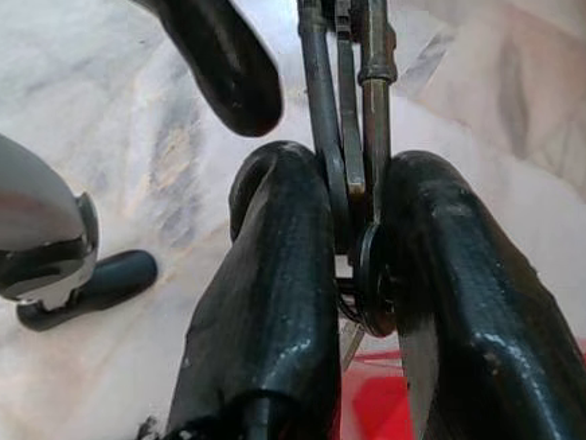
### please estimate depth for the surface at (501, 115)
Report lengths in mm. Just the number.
941

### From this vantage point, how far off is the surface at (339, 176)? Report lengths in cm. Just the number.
8.9

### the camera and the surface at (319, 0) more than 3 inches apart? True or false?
True.

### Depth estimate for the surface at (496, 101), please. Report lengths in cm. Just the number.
94.8

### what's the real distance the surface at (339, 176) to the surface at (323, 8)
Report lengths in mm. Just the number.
46

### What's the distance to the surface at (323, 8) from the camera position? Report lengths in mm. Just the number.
114

